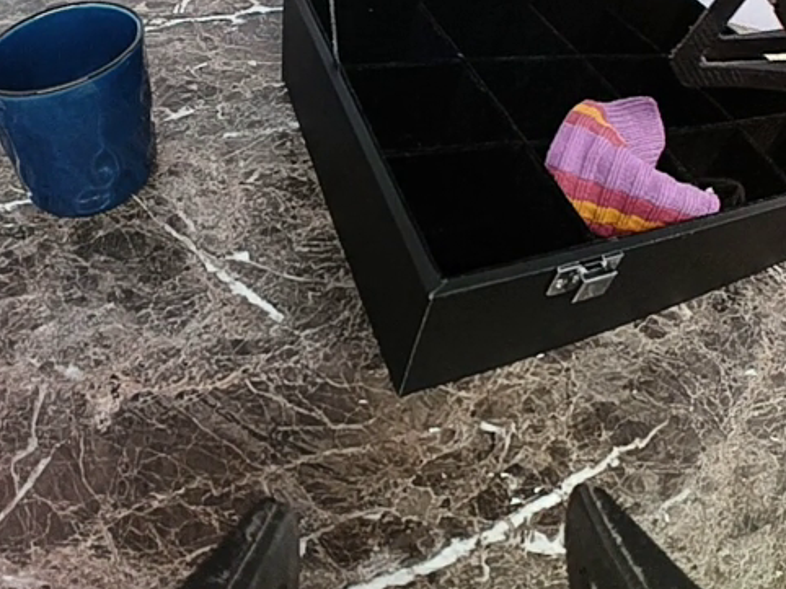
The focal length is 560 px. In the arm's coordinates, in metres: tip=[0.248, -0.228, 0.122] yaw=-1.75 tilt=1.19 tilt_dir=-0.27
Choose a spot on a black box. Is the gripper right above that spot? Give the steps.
Black box: at (450, 90)
Where the gripper would land: (370, 586)
Offset right in the image: about 0.029 m
Offset up in the image: about 0.249 m
Image right, in the arm's axes = (cos(yaw), sin(yaw)) = (cos(-1.75), sin(-1.75)) = (-0.178, -0.984)
Image up, in the arm's axes = (-sin(yaw), cos(yaw)) = (0.984, -0.178)
Move = offset right * image right + offset up * image up = 0.029 * (-0.178, -0.984) + 0.249 * (0.984, -0.178) = (0.240, -0.073) m
Target = tip + move = (0.248, -0.228) + (0.240, -0.073) = (0.488, -0.301) m
Length of the move = sqrt(0.240^2 + (-0.073)^2) = 0.251 m
Lined up (within 0.02 m)? 0.251 >= 0.02, so no
